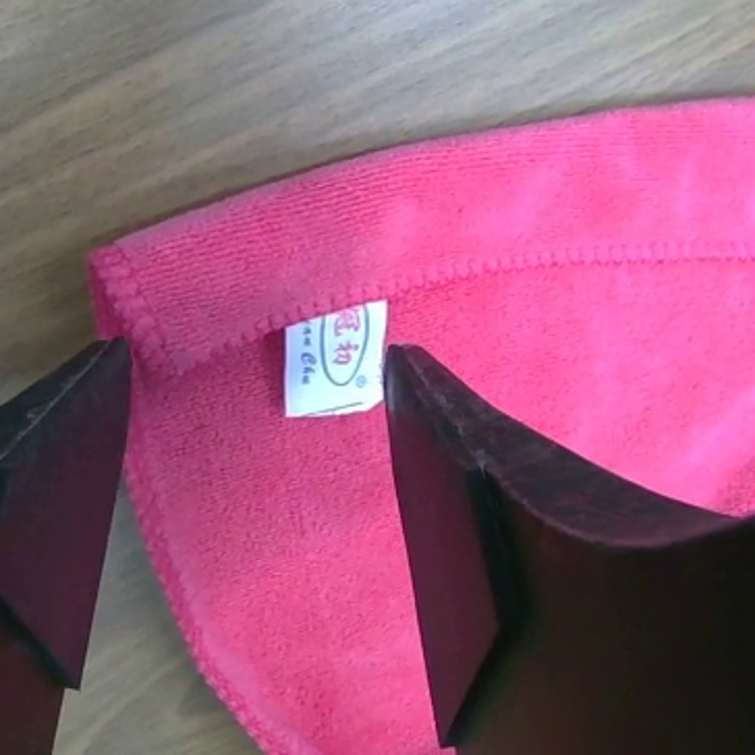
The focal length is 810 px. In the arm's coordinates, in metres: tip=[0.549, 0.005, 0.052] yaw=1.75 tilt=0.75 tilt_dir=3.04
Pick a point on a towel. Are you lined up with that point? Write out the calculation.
Towel: pixel (614, 301)
Spot straight below the gripper: (234, 328)
Offset right in the image: about 0.097 m
Offset up in the image: about -0.001 m
Image right, in the arm's axes = (cos(yaw), sin(yaw)) = (cos(1.75), sin(1.75)) = (-0.178, 0.984)
Image up, in the arm's axes = (-sin(yaw), cos(yaw)) = (-0.984, -0.178)
Move = offset right * image right + offset up * image up = 0.097 * (-0.178, 0.984) + (-0.001) * (-0.984, -0.178) = (-0.016, 0.096) m
Target = tip + move = (0.549, 0.005) + (-0.016, 0.096) = (0.533, 0.101) m
Length of the move = sqrt((-0.016)^2 + 0.096^2) = 0.097 m
Lined up (within 0.02 m)? 0.097 >= 0.02, so no
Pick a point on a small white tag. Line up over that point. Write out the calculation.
Small white tag: pixel (337, 359)
Spot straight below the gripper: (234, 328)
Offset right in the image: about 0.024 m
Offset up in the image: about -0.009 m
Image right, in the arm's axes = (cos(yaw), sin(yaw)) = (cos(1.75), sin(1.75)) = (-0.178, 0.984)
Image up, in the arm's axes = (-sin(yaw), cos(yaw)) = (-0.984, -0.178)
Move = offset right * image right + offset up * image up = 0.024 * (-0.178, 0.984) + (-0.009) * (-0.984, -0.178) = (0.005, 0.025) m
Target = tip + move = (0.549, 0.005) + (0.005, 0.025) = (0.554, 0.030) m
Length of the move = sqrt(0.005^2 + 0.025^2) = 0.025 m
Already lined up (within 0.02 m)? 0.025 >= 0.02, so no
